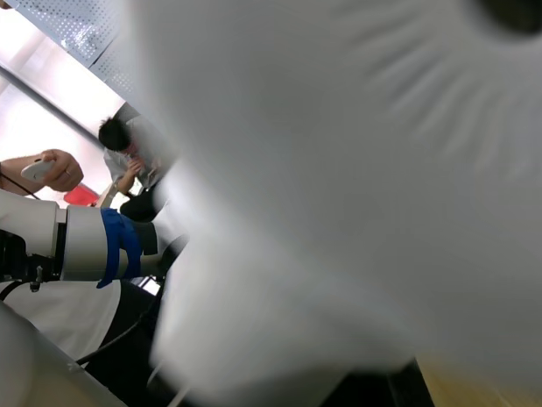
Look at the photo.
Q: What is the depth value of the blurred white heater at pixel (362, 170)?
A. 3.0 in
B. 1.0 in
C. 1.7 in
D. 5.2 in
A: A. 3.0 in
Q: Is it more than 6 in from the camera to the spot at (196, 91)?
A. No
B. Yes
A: A. No
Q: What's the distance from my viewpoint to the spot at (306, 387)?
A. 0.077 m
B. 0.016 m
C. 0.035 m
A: A. 0.077 m
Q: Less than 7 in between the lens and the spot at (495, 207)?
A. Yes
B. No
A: A. Yes
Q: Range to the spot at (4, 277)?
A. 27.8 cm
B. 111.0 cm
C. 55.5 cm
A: A. 27.8 cm
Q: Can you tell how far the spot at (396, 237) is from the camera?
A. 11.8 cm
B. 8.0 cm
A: B. 8.0 cm
